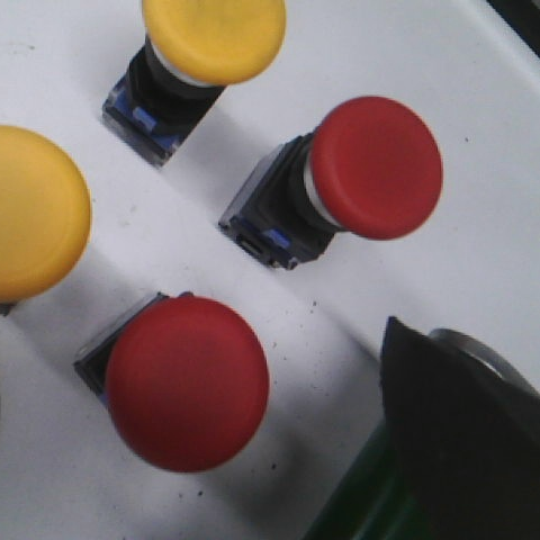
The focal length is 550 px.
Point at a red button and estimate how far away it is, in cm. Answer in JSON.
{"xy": [186, 377], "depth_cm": 12.5}
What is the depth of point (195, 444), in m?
0.12
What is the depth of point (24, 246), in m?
0.12
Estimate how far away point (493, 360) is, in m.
0.14
